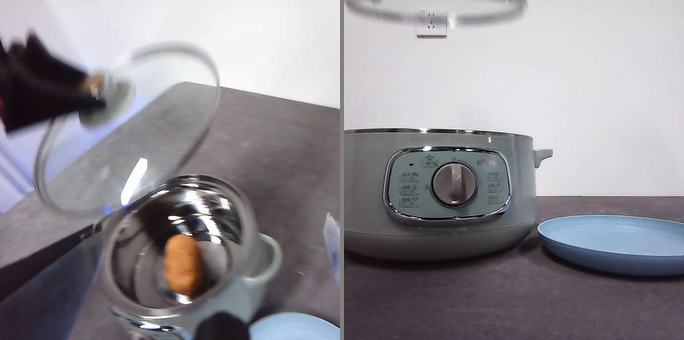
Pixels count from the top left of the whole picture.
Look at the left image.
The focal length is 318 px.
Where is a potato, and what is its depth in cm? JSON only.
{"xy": [182, 264], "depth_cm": 45.9}
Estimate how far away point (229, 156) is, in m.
0.767
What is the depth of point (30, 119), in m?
0.300
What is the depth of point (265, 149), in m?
0.754
